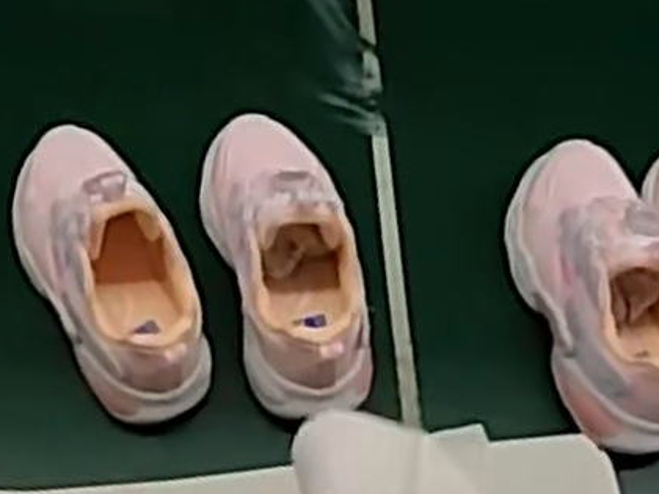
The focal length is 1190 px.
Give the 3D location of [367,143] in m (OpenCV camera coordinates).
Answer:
(0.025, -0.071, 0.810)

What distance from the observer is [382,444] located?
0.374 m

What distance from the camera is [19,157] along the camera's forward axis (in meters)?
0.753

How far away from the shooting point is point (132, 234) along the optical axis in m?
0.670

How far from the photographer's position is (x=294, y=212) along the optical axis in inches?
25.53

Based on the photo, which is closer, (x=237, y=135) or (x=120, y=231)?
(x=120, y=231)

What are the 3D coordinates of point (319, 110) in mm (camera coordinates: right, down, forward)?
(-8, -94, 817)

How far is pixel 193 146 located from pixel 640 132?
1.090ft

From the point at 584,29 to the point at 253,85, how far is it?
0.269 m

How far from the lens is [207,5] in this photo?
0.843 metres

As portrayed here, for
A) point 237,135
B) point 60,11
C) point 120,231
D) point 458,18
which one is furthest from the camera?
point 458,18

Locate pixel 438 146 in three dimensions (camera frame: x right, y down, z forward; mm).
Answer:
(81, -76, 904)

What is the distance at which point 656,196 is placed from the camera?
0.778m

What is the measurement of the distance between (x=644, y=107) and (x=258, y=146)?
0.316m

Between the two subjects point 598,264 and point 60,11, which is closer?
point 598,264

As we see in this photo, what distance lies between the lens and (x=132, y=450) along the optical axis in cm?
67.8

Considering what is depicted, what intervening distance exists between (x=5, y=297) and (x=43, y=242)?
0.147 ft

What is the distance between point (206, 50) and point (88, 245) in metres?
0.228

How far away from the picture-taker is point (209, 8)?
842 millimetres

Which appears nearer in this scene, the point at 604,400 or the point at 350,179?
the point at 604,400

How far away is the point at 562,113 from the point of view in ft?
2.953

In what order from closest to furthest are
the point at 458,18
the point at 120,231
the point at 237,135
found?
the point at 120,231 < the point at 237,135 < the point at 458,18

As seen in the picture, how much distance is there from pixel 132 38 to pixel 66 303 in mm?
237
